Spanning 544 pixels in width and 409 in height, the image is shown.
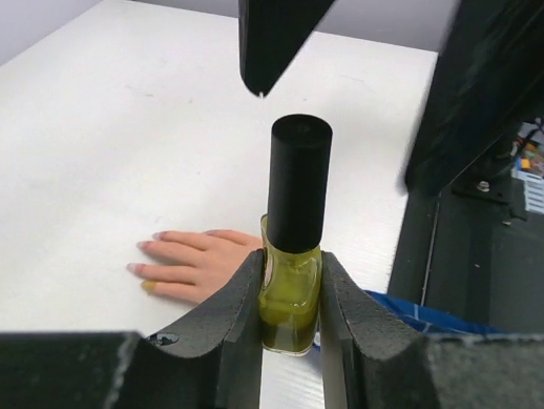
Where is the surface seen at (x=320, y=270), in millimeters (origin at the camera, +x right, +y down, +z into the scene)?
(15, 20, 125)

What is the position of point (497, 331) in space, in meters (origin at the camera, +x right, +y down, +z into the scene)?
(0.203, 0.115, 0.356)

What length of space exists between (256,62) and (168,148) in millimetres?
443

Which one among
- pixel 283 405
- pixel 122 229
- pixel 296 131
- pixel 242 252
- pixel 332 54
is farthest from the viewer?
pixel 332 54

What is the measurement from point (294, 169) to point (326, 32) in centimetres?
79.9

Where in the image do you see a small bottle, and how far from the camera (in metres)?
[291,293], 0.115 metres

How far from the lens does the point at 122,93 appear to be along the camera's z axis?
65.6 cm

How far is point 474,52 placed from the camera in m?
0.077

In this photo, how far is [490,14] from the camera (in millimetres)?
73

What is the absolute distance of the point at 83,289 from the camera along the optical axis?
0.425m

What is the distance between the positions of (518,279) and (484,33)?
0.410 m

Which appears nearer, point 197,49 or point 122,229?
point 122,229

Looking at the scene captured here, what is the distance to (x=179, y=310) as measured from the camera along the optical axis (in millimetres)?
405

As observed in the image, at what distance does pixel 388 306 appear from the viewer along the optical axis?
0.374m

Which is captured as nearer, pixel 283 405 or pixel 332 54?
pixel 283 405

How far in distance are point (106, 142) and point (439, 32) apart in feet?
1.967

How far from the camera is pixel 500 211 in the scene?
466mm

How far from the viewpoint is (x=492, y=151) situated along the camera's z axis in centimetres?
49.8
